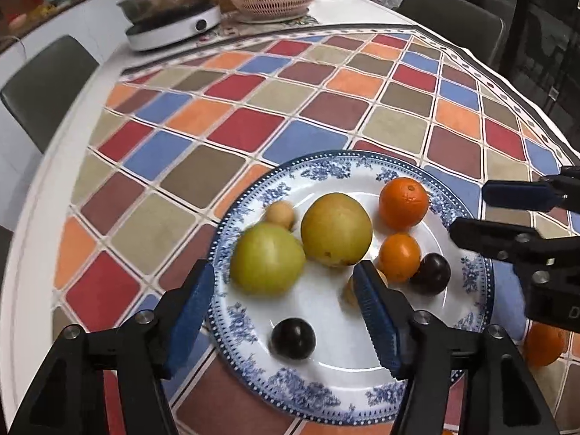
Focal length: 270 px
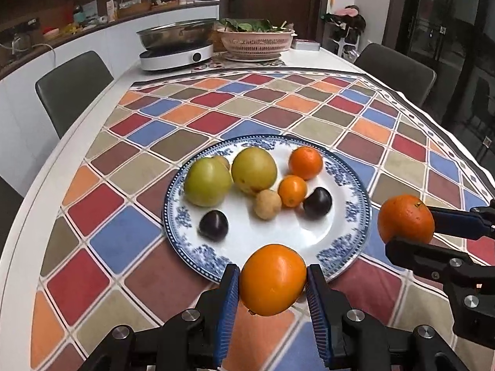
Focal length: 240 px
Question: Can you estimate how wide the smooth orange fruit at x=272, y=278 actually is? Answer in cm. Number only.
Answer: 4

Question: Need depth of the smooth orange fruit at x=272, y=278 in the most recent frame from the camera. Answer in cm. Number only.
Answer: 11

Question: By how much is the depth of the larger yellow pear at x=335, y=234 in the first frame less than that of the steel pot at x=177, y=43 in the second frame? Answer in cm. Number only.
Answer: 38

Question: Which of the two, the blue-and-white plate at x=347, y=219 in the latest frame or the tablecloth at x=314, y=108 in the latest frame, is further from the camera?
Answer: tablecloth

